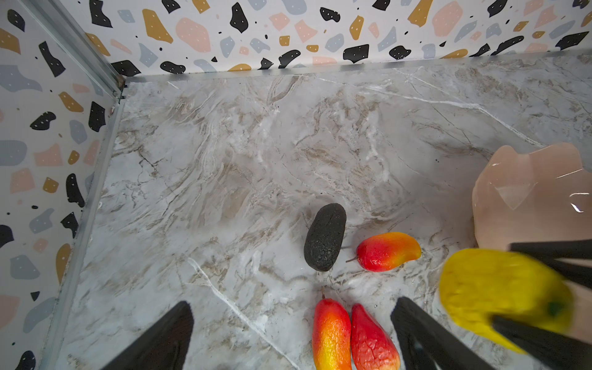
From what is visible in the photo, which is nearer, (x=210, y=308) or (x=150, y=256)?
(x=210, y=308)

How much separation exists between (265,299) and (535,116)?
0.583 meters

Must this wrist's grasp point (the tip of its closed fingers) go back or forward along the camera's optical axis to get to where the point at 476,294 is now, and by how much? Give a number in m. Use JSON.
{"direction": "forward", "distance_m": 0.056}

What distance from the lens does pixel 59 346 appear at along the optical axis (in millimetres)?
264

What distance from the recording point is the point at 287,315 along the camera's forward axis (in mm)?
275

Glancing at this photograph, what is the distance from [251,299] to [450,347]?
0.847 feet

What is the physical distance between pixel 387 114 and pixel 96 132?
1.889 ft

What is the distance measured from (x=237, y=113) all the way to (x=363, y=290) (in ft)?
1.158

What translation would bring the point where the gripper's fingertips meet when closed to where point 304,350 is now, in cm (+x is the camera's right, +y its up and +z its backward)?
(1.6, -13.5, -16.7)

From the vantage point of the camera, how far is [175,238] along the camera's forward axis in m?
0.311

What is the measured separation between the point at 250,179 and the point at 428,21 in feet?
1.507

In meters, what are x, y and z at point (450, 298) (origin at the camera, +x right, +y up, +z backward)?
(0.125, -0.078, -0.164)

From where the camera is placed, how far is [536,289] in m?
0.131

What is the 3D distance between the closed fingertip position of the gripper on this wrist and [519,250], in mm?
175

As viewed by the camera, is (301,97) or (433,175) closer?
(433,175)

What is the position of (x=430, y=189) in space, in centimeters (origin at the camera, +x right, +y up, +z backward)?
(22.8, 0.3, -34.2)

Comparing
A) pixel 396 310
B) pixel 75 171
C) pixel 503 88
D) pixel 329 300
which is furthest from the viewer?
pixel 503 88

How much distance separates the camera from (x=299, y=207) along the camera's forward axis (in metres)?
0.330

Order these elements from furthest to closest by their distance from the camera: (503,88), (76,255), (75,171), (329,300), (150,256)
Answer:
(503,88)
(75,171)
(76,255)
(150,256)
(329,300)

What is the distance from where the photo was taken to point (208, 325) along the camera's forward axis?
0.270 m

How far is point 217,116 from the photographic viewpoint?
39.4 centimetres

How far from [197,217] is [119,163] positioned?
0.174 meters

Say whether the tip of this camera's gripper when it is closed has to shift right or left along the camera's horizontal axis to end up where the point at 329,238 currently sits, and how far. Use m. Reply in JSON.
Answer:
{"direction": "right", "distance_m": 0.048}

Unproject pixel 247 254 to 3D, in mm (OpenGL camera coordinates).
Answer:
(-65, -85, -303)

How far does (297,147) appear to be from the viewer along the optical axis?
0.370 metres

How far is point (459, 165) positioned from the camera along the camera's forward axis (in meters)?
0.359
